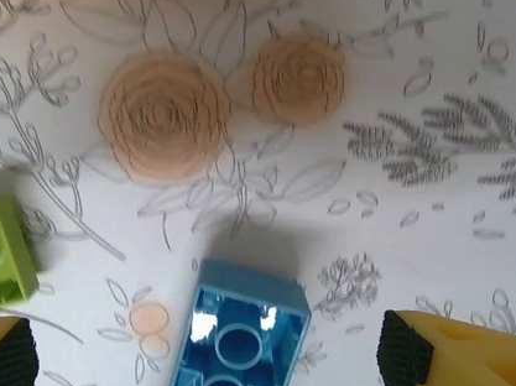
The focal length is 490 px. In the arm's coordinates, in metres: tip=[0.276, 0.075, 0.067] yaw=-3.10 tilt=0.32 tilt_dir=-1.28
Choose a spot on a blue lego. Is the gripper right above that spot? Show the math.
Blue lego: at (249, 319)
Where the gripper would land: (220, 243)
Error right in the image ≈ 0.009 m
Error up in the image ≈ -0.017 m
Image right, in the arm's axes = (cos(yaw), sin(yaw)) = (cos(-3.10), sin(-3.10)) = (-0.999, -0.042)
Image up, in the arm's axes = (-sin(yaw), cos(yaw)) = (0.042, -0.999)
Move = error right × image right + error up × image up = 0.009 × (-0.999, -0.042) + (-0.017) × (0.042, -0.999) = (-0.010, 0.017) m
New position = tip + move = (0.276, 0.075) + (-0.010, 0.017) = (0.266, 0.092) m
Distance to move = √((-0.010)² + 0.017²) = 0.01972 m
Lined up (within 0.02 m)? 0.01972 < 0.02, so yes
